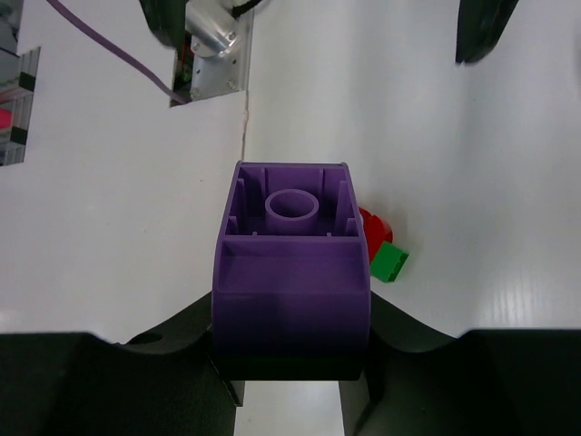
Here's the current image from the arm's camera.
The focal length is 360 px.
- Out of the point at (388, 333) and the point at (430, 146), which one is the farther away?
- the point at (430, 146)
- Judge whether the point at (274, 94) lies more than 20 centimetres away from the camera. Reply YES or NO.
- YES
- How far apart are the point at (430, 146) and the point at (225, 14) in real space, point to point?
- approx. 30.2 centimetres
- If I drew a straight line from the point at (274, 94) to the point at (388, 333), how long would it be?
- approx. 39.1 centimetres
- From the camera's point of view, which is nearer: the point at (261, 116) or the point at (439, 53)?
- the point at (439, 53)
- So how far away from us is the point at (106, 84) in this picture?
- approx. 58.1 centimetres
